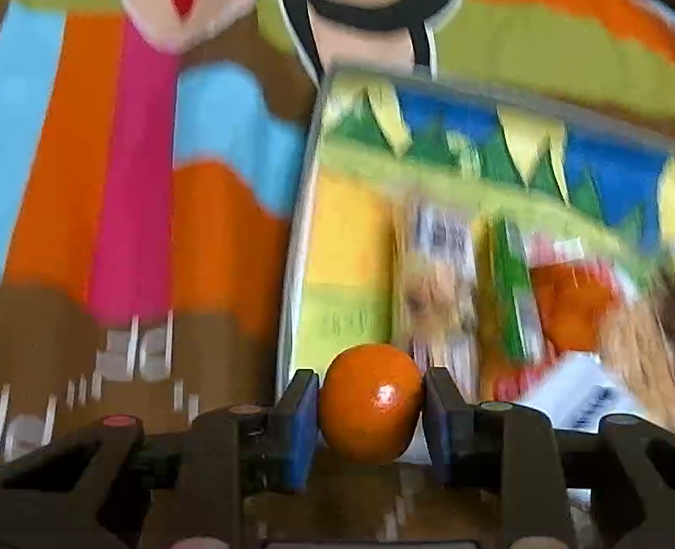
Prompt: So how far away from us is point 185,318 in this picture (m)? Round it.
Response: ~0.22 metres

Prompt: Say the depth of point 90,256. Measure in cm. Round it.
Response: ~24 centimetres

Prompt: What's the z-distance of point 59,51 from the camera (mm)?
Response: ~296 millimetres

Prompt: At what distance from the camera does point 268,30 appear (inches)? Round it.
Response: ~14 inches

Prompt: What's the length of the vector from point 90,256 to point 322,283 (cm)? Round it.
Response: ~11 centimetres

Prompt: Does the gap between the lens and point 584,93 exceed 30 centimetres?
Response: yes

